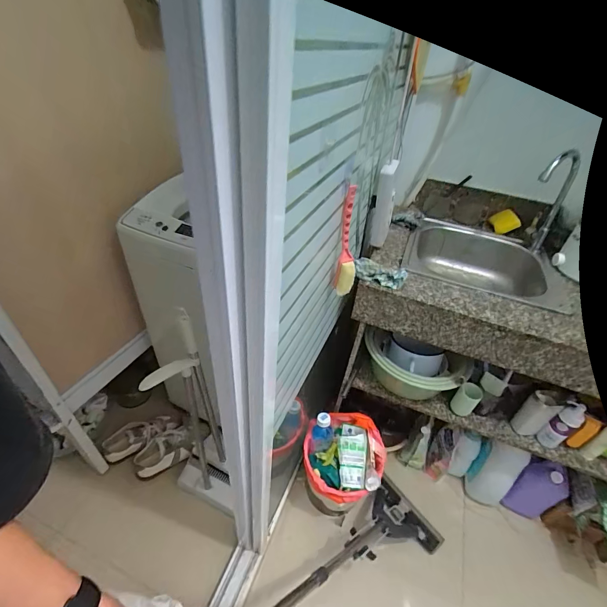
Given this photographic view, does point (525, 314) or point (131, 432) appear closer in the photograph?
point (525, 314)

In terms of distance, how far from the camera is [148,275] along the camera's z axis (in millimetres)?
900

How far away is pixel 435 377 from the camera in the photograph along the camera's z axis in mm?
911

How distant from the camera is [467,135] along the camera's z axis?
103.6 centimetres

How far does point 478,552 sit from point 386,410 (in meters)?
0.663

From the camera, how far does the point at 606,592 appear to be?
1.062 metres

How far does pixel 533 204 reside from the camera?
1.119m

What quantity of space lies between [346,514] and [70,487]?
0.891 m

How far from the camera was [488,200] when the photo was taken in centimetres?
112.5

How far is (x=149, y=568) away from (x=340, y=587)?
1.323 m

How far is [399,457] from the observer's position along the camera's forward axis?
1241mm

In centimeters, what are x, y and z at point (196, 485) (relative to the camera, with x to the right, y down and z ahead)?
(-34.2, 58.4, 106.3)

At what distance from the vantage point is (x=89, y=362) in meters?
0.994

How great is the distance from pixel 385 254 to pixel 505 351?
1.252 feet

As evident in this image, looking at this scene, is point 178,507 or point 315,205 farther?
point 178,507

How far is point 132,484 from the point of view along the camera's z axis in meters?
1.093

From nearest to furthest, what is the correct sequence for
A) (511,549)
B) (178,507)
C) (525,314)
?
(525,314) → (178,507) → (511,549)

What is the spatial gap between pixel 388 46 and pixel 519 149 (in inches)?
26.61

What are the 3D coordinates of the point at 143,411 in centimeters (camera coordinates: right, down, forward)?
(-61.8, 41.6, 127.7)

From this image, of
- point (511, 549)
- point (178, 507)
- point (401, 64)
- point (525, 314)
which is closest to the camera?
point (401, 64)

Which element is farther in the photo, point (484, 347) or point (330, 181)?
point (484, 347)

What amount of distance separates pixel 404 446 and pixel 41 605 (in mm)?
1134

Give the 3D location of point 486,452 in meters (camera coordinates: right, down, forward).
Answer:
(0.618, 0.501, 1.114)
